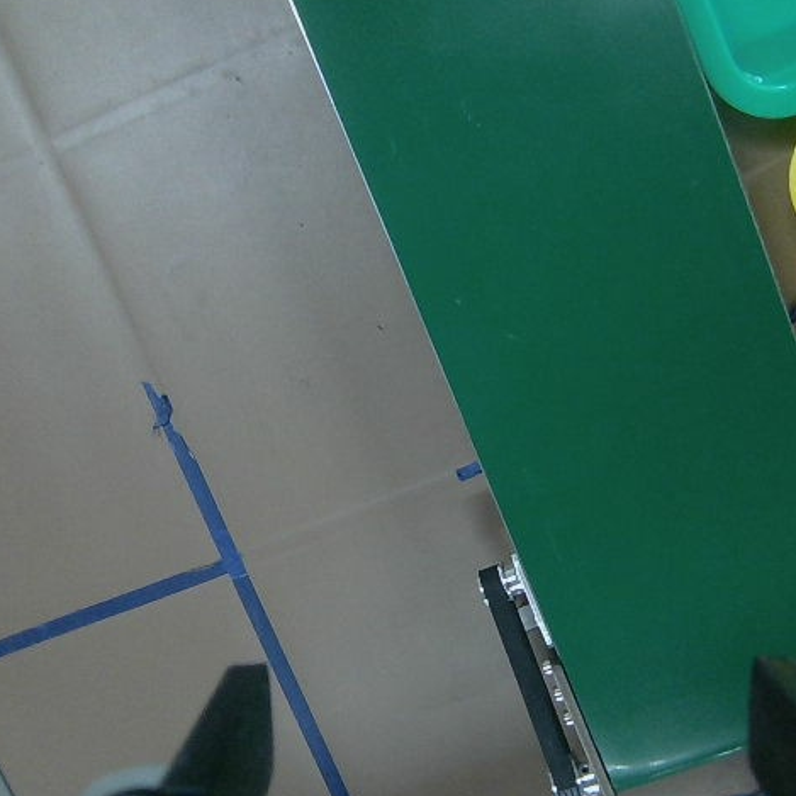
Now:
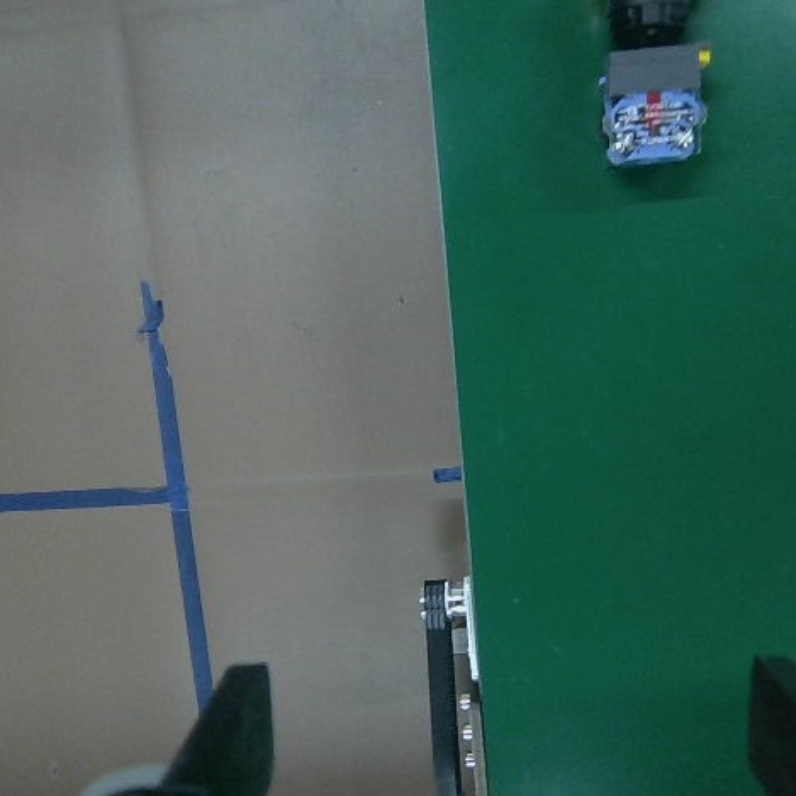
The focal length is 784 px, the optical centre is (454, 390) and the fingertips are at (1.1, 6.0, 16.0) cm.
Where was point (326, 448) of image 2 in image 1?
[354, 481]
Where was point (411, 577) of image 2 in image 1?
[465, 573]
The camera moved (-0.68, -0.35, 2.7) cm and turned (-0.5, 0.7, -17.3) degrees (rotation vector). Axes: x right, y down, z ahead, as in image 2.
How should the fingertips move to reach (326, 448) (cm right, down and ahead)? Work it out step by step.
In image 1: (354, 481)
Lens distortion: small
Without the rotation = (354, 481) rotated by (0.5, -0.7, 17.3) degrees = (323, 439)
Shift in y = 439 - 448 = -9 px, too small to triangulate
Depth by eye ≈ 40.8 cm
Right of the camera = (x - centre x) * depth / focal length = (326 - 454) * 40.8 / 784 = -6.7 cm
Down from the camera = (y - centre y) * depth / focal length = (448 - 390) * 40.8 / 784 = 3.0 cm
Offset = (right, down, depth) - fingertips = (-6.7, 3.0, 40.8) - (1.1, 6.0, 16.0) = (-7.8, -3.0, 24.8) cm
Between the fingers? no
